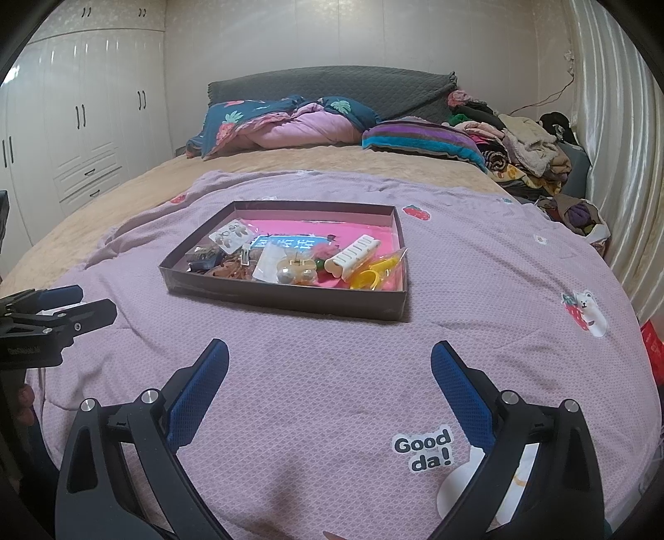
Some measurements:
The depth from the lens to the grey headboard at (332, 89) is 1.67m.
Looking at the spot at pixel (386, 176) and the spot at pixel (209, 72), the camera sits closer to the spot at pixel (386, 176).
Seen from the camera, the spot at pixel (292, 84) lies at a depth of 1.69m.
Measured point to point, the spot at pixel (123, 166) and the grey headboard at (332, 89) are 2.06m apart.
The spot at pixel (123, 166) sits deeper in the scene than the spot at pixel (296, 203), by 1.25m.
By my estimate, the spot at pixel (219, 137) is 1.16m from the camera.
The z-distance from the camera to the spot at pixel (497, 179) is 1.26m.
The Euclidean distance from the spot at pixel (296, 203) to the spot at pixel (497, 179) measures 1.46m.
